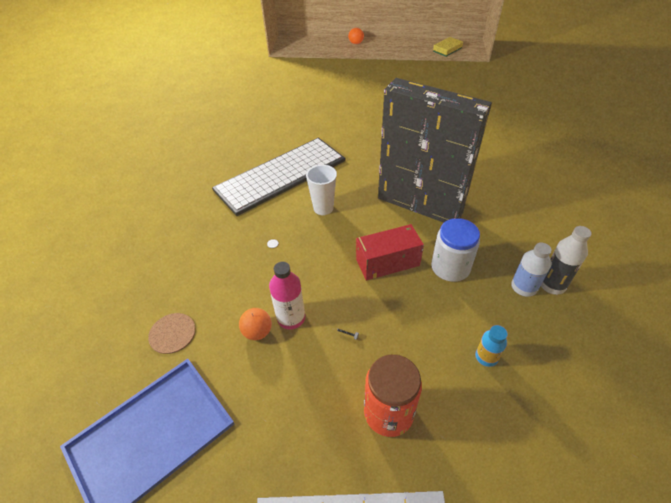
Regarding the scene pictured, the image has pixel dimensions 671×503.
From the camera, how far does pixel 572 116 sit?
54.87 inches

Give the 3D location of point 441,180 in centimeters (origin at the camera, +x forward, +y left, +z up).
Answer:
(101.9, -24.3, 16.2)

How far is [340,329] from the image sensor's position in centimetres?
90.2

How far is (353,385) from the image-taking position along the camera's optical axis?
2.737 ft

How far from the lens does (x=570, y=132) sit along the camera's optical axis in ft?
4.384

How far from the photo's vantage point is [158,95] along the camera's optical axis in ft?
5.066

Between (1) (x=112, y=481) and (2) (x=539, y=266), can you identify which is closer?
(1) (x=112, y=481)

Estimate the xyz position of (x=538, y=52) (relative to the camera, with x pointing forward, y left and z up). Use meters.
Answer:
(1.676, -0.763, 0.751)

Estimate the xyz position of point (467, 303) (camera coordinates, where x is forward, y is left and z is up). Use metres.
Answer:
(0.947, -0.281, -0.110)

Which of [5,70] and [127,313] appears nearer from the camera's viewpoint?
[127,313]

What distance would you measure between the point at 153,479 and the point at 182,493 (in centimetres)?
5.7

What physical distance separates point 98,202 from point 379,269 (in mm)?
780

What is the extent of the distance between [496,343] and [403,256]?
27.1cm

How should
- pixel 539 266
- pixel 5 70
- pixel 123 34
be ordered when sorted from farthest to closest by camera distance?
pixel 123 34, pixel 5 70, pixel 539 266

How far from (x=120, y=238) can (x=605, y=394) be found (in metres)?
1.105

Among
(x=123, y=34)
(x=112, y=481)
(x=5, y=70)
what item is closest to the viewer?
(x=112, y=481)

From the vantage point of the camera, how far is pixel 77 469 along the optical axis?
2.453ft

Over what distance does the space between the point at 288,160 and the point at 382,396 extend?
0.784 metres

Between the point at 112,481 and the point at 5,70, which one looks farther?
the point at 5,70

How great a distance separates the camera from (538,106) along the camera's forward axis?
1433 millimetres

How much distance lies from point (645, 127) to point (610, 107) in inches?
4.96

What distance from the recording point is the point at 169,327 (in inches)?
36.36

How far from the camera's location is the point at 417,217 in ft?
3.673
